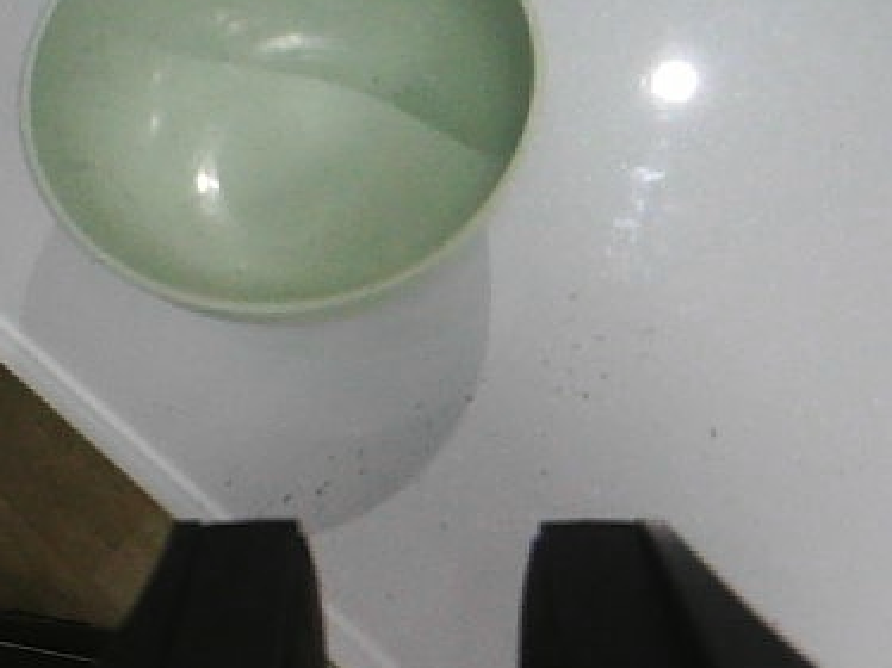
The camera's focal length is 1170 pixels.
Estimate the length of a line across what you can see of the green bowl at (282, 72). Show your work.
Physical size ~ 12.7 cm
Opposite edges: (27, 91), (530, 91)
Apparent size = 530 - 27 = 503 px
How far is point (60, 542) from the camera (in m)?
1.13
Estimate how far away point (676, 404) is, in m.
0.32
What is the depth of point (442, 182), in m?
0.34
